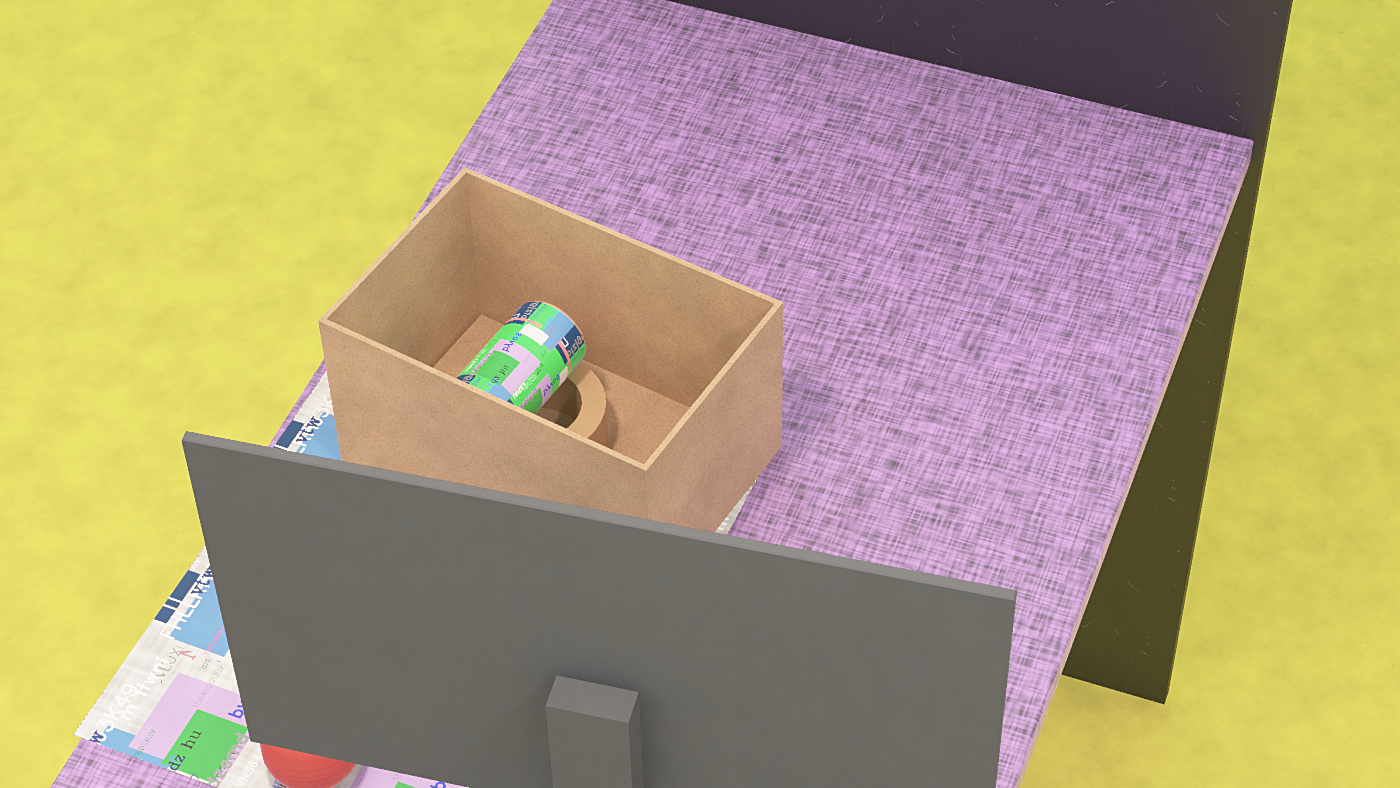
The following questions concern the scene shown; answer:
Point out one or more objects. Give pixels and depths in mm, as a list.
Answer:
- can (528, 356): 2253 mm

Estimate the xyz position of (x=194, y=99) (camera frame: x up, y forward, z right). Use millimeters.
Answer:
(405, 3918, -695)

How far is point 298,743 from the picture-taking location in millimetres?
1983

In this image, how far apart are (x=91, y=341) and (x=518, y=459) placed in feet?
5.15

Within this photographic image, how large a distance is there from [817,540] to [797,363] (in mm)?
192

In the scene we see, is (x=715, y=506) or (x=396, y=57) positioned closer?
(x=715, y=506)

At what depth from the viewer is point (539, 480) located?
2.19 m

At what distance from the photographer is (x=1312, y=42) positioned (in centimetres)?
396.0

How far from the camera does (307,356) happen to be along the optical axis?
359.1 cm

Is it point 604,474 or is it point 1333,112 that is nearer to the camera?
point 604,474

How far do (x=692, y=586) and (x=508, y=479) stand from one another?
1.636 ft

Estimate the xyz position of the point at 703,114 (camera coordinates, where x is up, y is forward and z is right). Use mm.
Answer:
(256, 2609, 3)

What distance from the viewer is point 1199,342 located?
2782mm

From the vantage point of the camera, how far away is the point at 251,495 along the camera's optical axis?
70.19 inches

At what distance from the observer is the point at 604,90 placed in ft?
8.64

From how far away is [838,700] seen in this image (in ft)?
5.85

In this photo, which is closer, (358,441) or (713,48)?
(358,441)

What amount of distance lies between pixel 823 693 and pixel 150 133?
2312 millimetres
